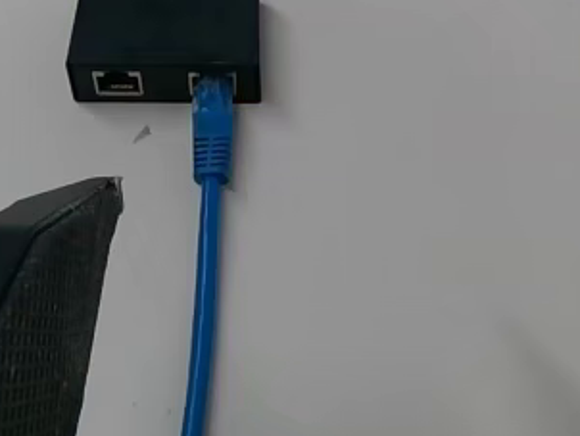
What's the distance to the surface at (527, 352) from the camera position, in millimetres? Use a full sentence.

Looking through the camera, the surface at (527, 352) is about 180 mm away.

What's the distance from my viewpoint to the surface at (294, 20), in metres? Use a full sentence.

Looking through the camera, the surface at (294, 20) is about 0.24 m away.

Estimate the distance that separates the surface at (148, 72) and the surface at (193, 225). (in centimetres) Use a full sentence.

The direct distance between the surface at (148, 72) and the surface at (193, 225) works out to 5 cm.

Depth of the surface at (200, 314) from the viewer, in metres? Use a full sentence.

Looking through the camera, the surface at (200, 314) is about 0.18 m away.

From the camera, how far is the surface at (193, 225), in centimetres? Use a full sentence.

From the viewpoint of this photo, the surface at (193, 225) is 20 cm away.

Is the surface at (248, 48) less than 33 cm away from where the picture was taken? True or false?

true

